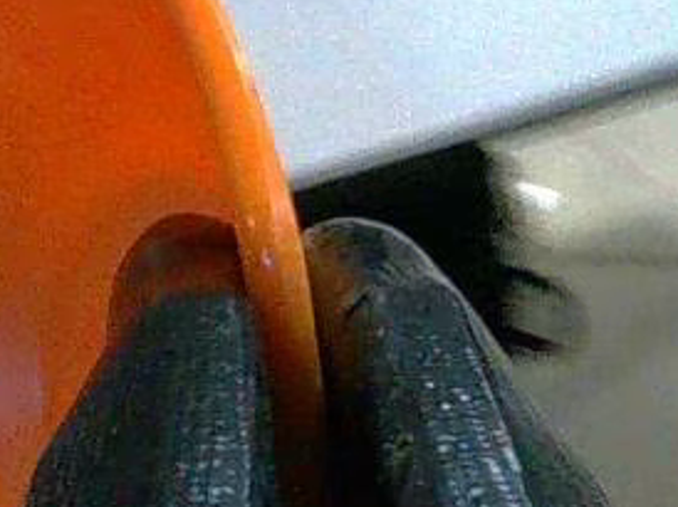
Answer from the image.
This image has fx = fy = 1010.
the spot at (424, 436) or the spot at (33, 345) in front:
the spot at (424, 436)
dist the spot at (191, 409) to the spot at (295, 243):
0.020 m
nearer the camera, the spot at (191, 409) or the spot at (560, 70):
the spot at (191, 409)
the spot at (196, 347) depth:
0.069 m
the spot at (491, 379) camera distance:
0.071 m
